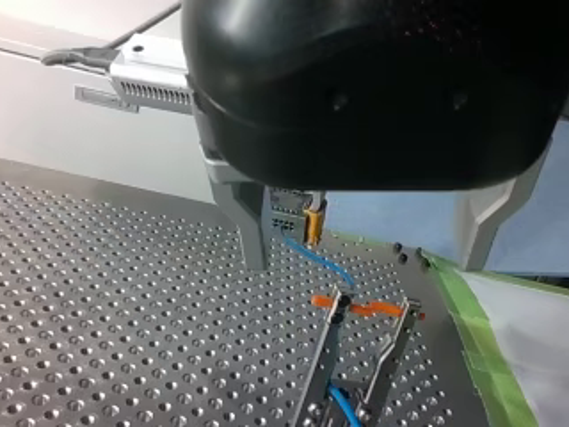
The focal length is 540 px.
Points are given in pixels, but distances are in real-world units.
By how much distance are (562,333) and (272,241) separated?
33.0 cm

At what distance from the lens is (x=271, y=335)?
0.432 m

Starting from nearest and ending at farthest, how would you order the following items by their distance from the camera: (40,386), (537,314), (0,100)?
1. (40,386)
2. (537,314)
3. (0,100)

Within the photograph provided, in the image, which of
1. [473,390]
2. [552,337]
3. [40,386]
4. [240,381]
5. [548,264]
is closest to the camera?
[40,386]

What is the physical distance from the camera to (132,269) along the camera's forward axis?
0.485 metres

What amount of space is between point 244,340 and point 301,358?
46 mm

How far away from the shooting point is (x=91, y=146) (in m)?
1.114

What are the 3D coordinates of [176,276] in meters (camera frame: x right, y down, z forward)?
(-0.095, 0.056, 0.487)

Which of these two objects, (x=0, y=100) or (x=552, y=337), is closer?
(x=552, y=337)

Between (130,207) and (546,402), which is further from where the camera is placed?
(130,207)

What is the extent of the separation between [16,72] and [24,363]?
856 millimetres

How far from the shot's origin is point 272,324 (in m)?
0.448

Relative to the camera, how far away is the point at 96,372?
13.98 inches

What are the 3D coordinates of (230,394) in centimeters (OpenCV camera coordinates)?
(-3.6, 12.2, 36.4)

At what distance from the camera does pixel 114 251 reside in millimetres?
502

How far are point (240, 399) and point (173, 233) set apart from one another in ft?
0.799

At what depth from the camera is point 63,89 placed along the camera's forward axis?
106.6 cm

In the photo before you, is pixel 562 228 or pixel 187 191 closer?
pixel 562 228

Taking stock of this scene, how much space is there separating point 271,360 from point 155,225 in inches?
9.03

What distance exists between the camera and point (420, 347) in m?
0.468

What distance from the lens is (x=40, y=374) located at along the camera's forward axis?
0.343 meters

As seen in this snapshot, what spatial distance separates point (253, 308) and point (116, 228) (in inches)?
6.76

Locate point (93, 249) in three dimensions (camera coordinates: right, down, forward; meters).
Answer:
(-0.171, 0.033, 0.499)
